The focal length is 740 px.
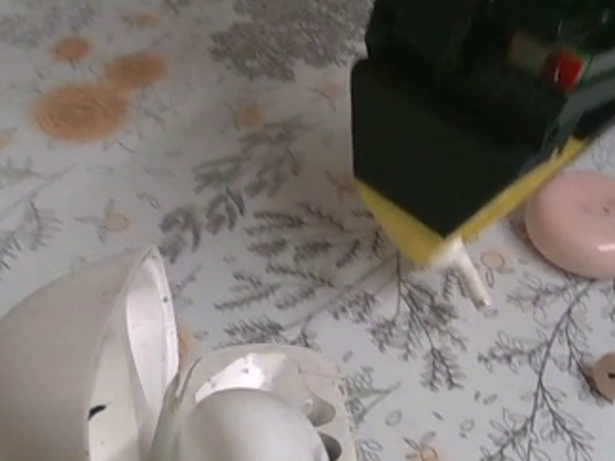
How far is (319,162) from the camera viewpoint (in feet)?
1.077

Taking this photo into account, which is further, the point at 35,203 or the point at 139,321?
the point at 35,203

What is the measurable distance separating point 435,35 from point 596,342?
14.4cm

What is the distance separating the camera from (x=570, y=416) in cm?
24.6

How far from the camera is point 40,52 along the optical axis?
37.2 centimetres

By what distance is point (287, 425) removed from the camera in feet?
0.218

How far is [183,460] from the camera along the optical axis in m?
0.067

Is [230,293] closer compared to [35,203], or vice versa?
[230,293]

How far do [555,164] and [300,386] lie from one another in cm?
17.6

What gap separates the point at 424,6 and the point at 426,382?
12.5 centimetres

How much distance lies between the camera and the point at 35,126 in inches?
12.95

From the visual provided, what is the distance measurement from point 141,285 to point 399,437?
0.169 meters

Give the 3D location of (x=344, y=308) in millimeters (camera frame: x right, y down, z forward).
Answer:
(13, 28, 269)

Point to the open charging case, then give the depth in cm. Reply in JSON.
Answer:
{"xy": [71, 422], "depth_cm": 5.7}

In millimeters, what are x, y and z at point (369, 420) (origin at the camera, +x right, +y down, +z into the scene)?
(20, 61, 237)

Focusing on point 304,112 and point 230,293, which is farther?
point 304,112

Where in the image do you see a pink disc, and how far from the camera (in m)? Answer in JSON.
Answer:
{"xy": [593, 222], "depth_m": 0.286}

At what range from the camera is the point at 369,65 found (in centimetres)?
21.3

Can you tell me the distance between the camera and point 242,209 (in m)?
0.302
